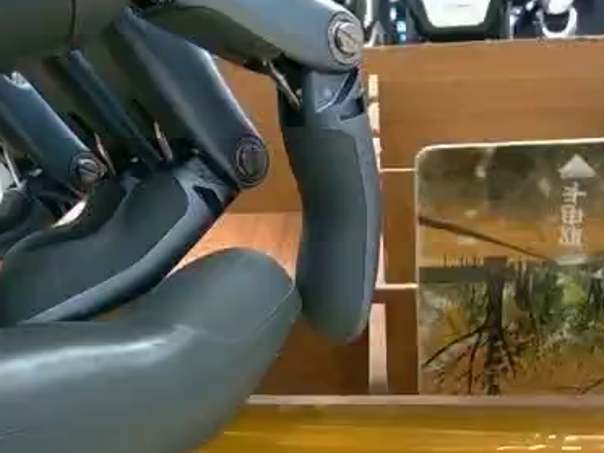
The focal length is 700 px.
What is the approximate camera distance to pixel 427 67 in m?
0.23

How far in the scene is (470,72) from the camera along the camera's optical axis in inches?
8.90

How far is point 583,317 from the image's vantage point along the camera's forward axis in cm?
10.4

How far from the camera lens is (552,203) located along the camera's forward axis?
0.10 meters

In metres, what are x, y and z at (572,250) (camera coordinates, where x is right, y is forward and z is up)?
(0.038, 0.098, -0.003)

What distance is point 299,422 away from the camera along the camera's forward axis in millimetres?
99

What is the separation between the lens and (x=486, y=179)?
9.5 cm

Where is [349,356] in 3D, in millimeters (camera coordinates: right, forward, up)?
(9, 126, -23)

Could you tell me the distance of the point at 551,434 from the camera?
0.09 m

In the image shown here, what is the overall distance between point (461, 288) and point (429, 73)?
0.453 ft

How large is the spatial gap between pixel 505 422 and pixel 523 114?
0.504 feet

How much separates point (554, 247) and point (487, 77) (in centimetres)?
13.9

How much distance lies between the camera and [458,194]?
0.10 m

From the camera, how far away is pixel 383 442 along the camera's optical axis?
0.10m

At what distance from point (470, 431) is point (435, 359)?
0.02 m

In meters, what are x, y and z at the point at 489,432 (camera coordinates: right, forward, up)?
(0.025, 0.095, -0.028)
